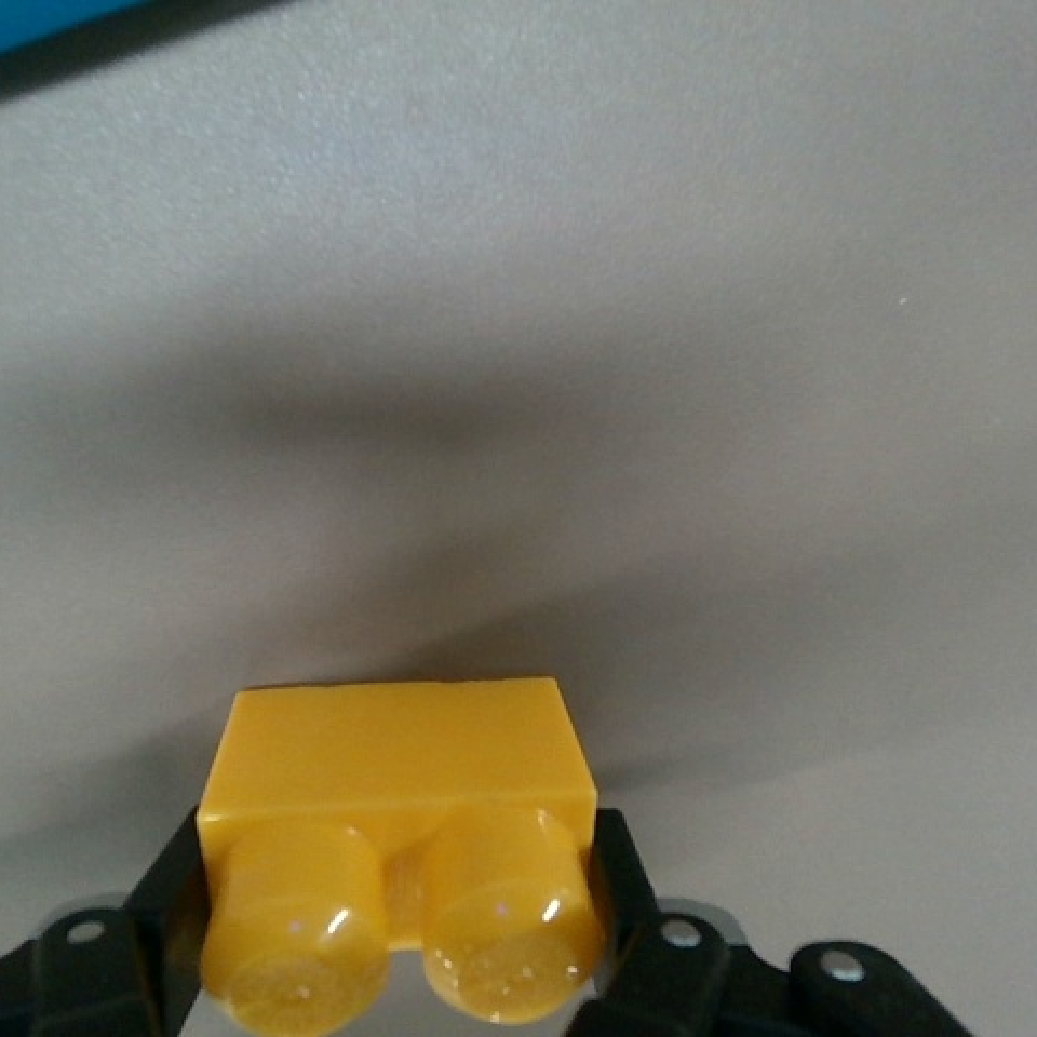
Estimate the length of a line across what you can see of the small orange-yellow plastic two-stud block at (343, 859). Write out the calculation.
Real size ≈ 6.1 cm
Opposite edges: (206, 865), (588, 850)
Size in the image = √((588 - 206)² + (865 - 850)²) = 382 px
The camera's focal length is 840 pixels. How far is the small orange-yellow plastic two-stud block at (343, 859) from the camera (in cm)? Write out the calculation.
Distance from the camera = focal length · real size / size in the image = 840 · 6.1 / 382 = 13.4 cm
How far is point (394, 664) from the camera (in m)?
0.161
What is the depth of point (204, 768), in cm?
16.4
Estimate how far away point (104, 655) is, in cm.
15.4
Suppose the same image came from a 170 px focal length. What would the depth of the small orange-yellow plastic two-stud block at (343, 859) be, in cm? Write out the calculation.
Distance from the camera = focal length · real size / size in the image = 170 · 6.1 / 382 = 2.7 cm
